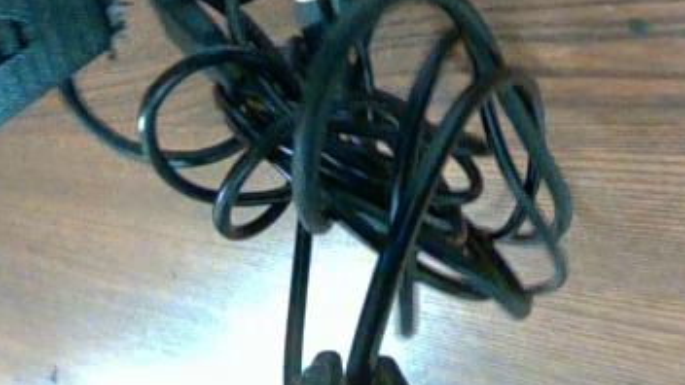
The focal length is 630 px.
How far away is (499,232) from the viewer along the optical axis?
222 mm

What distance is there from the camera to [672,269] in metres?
0.191

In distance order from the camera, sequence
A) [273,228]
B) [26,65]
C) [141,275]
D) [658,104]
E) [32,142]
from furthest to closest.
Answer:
[32,142], [141,275], [273,228], [658,104], [26,65]

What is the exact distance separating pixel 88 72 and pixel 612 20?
0.309 meters

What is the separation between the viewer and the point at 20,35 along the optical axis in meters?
0.133

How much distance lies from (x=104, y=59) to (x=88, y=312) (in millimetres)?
172

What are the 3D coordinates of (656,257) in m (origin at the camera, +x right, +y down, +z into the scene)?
(0.098, 0.020, 0.194)

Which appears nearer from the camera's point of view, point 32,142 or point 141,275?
point 141,275

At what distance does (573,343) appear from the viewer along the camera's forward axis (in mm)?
216

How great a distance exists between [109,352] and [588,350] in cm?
31.8

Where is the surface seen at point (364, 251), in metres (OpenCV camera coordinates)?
(0.010, 0.025, 0.268)

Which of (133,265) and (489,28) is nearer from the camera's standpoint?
(489,28)

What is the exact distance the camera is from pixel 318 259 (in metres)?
0.287

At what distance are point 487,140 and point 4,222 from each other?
425 millimetres

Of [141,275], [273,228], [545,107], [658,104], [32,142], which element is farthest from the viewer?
[32,142]

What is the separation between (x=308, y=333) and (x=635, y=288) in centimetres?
15.1

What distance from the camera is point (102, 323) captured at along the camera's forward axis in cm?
42.3

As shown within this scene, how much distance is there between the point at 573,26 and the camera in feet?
0.646

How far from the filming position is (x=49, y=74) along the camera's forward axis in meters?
0.136

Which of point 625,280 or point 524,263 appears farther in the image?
point 524,263

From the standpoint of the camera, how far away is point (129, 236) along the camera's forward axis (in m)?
0.385

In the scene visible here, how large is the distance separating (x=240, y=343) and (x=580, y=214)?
19.6 centimetres

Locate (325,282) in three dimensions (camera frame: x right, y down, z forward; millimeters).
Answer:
(-7, 40, 287)
